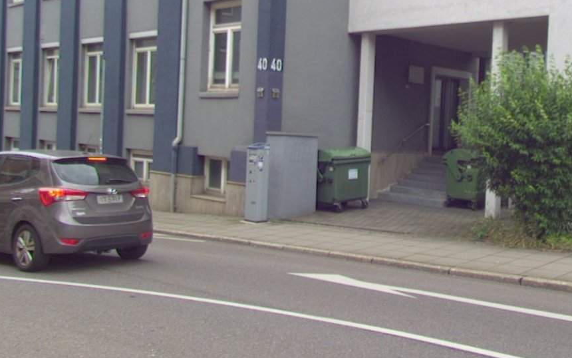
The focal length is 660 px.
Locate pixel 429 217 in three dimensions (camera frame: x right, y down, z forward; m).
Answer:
(3.20, 0.82, 14.52)

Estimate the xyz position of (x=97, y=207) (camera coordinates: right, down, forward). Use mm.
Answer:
(-2266, 320, 8484)

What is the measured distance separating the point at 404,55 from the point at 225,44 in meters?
5.00

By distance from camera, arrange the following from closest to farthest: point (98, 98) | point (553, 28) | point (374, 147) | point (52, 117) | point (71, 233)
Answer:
point (71, 233), point (553, 28), point (374, 147), point (98, 98), point (52, 117)

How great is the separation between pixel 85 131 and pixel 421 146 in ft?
34.7

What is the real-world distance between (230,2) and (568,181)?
976 centimetres

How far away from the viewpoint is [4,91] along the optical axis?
2663 cm

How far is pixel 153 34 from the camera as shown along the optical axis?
61.7 feet

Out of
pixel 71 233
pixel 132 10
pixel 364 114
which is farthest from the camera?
pixel 132 10

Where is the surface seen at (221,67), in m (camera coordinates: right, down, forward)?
(-1.75, -3.00, 18.49)

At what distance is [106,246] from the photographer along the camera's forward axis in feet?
27.9

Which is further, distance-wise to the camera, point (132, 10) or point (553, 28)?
point (132, 10)

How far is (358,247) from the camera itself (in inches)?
438

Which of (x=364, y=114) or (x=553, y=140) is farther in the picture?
(x=364, y=114)

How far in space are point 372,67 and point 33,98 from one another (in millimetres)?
13398

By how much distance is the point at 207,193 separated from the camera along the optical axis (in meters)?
17.5

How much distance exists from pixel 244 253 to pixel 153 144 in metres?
8.03

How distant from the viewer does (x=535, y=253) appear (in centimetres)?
980

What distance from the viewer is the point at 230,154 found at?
53.2ft

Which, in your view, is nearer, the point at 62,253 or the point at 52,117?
the point at 62,253

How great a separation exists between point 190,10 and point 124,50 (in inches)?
131

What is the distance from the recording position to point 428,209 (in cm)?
1585

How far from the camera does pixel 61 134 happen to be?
22571 mm
